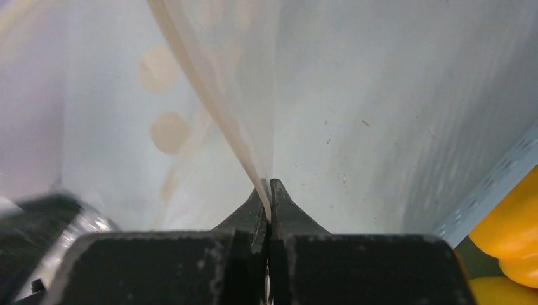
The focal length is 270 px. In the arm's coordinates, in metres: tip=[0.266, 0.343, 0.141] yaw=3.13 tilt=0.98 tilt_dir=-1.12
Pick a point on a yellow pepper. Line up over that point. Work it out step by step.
Yellow pepper: at (503, 235)
Spot straight below the gripper: (344, 166)
Offset right in the image: about 0.108 m
Offset up in the image: about -0.027 m
Image right, in the arm's axes = (cos(yaw), sin(yaw)) = (cos(3.13), sin(3.13)) = (-1.000, 0.012)
Image up, in the arm's axes = (-sin(yaw), cos(yaw)) = (-0.012, -1.000)
Move = offset right * image right + offset up * image up = 0.108 * (-1.000, 0.012) + (-0.027) * (-0.012, -1.000) = (-0.108, 0.028) m
Target = tip + move = (0.266, 0.343) + (-0.108, 0.028) = (0.158, 0.371) m
Distance to move = sqrt((-0.108)^2 + 0.028^2) = 0.112 m
Lined up before moving (within 0.02 m)? 0.112 >= 0.02, so no
